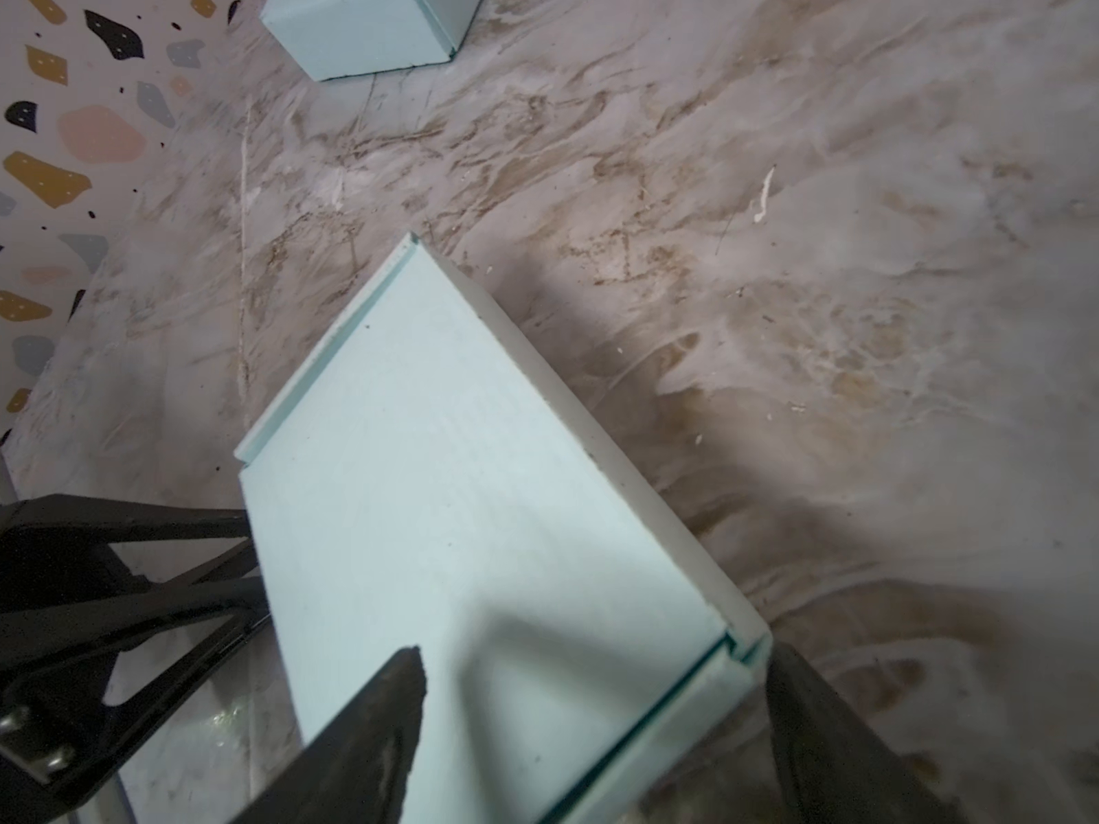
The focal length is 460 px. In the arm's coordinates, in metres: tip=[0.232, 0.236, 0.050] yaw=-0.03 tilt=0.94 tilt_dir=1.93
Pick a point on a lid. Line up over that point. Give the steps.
Lid: at (458, 500)
Going straight down, the gripper lands at: (589, 671)
Error right in the picture ≈ -0.033 m
Error up in the picture ≈ 0.035 m
Picture right, in the arm's axes = (cos(yaw), sin(yaw)) = (cos(-0.03), sin(-0.03)) = (1.000, -0.030)
Picture up, in the arm's axes = (-sin(yaw), cos(yaw)) = (0.030, 1.000)
Move = error right · picture right + error up · picture up = -0.033 · (1.000, -0.030) + 0.035 · (0.030, 1.000) = (-0.032, 0.036) m
Goal = tip + move = (0.232, 0.236) + (-0.032, 0.036) = (0.200, 0.272) m
Distance to move = √((-0.032)² + 0.036²) = 0.048 m
Already lined up (within 0.02 m)? 0.048 ≥ 0.02, so no
